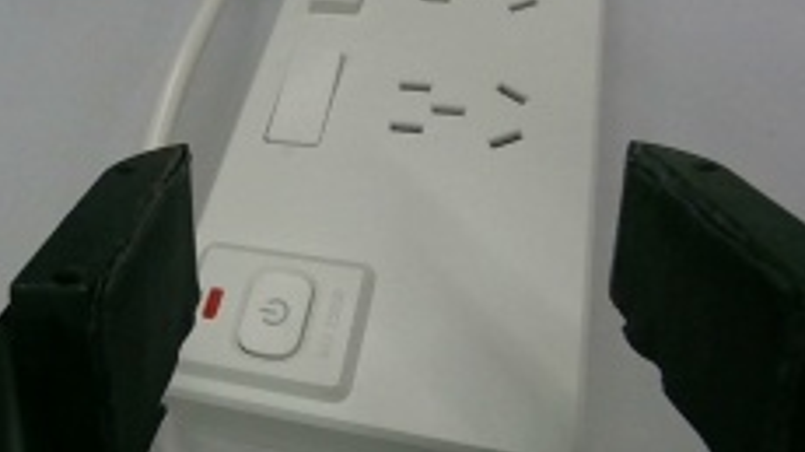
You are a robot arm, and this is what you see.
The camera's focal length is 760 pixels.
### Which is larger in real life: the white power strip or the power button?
the white power strip

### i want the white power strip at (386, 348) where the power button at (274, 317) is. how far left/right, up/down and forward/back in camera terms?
left 2.2 cm, up 0.5 cm, forward 0.4 cm

